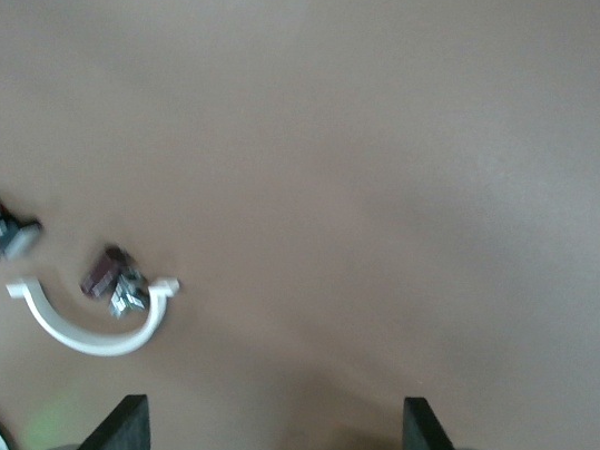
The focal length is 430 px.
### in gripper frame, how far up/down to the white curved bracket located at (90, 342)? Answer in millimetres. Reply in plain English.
In the tool frame, the vertical correction needed to align with the white curved bracket located at (90, 342) is 75 millimetres down.

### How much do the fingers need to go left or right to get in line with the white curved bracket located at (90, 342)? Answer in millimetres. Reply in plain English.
The left/right gap between the gripper fingers and the white curved bracket located at (90, 342) measures 253 millimetres to the left.

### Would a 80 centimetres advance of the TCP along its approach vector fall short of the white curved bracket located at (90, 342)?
No.

